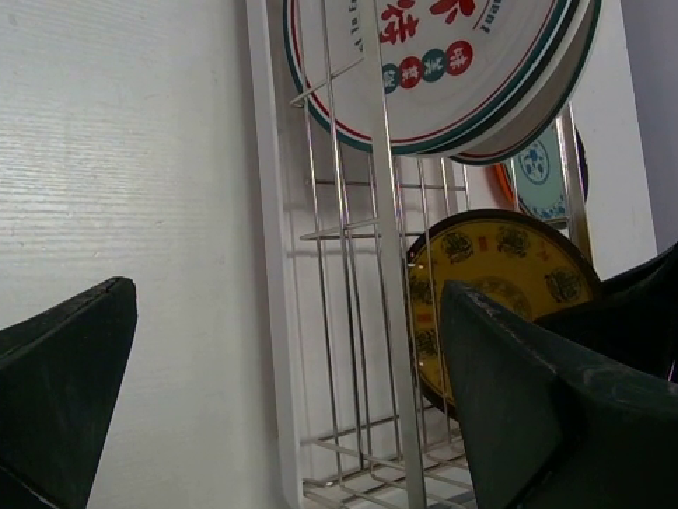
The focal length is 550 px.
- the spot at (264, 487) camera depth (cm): 37.0
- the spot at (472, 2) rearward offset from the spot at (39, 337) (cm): 19.3
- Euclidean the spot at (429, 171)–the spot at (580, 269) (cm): 17.6
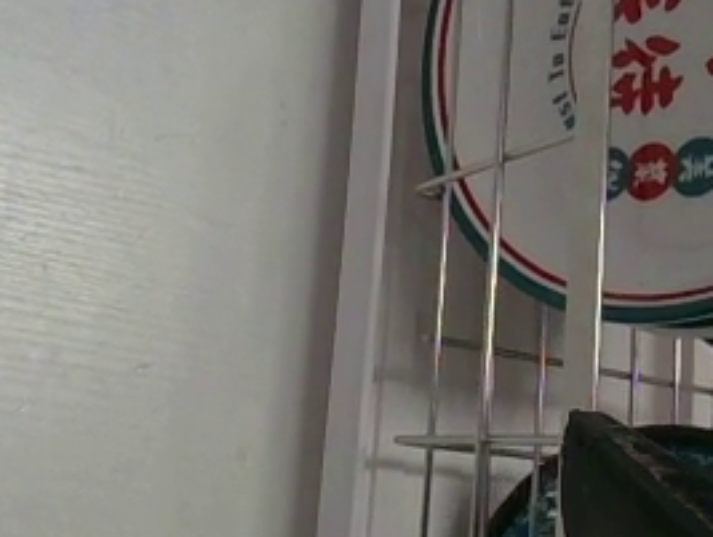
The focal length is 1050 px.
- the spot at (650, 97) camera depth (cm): 34.1
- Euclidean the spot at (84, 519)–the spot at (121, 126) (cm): 13.4
